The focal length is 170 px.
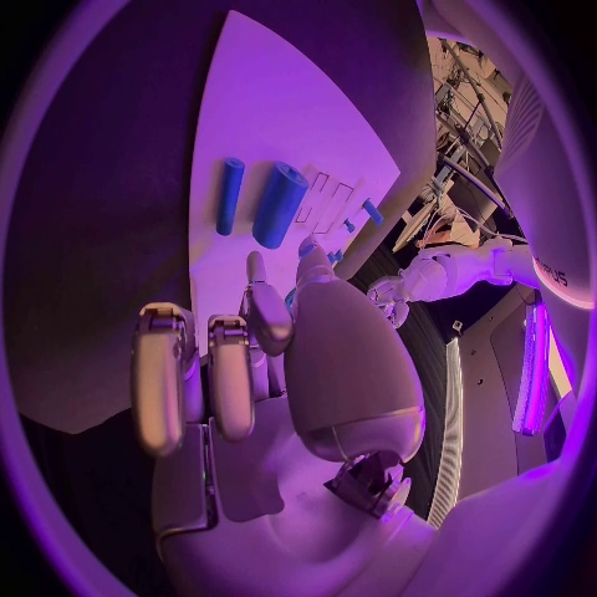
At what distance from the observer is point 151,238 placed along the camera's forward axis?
0.10 m

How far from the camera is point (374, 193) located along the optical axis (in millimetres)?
276

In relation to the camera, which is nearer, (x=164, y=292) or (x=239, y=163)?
(x=239, y=163)

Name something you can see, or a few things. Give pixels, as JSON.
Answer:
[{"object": "board", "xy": [266, 100]}]

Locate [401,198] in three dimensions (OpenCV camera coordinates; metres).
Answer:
(0.328, -0.245, 0.415)

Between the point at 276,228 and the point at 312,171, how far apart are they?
6.2 centimetres

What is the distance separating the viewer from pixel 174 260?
0.13 m

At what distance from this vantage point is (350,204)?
0.24 metres

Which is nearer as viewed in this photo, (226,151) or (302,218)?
(226,151)

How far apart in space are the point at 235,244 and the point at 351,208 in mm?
196

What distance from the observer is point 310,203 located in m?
0.17

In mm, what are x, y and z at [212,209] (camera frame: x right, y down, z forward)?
(-67, -58, 120)

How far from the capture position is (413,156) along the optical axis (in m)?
0.26

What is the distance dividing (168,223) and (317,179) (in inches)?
5.52

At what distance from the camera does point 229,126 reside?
82 millimetres

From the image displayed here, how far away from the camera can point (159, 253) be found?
0.12 m

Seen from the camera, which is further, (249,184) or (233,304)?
(233,304)

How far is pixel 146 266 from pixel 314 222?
0.619ft
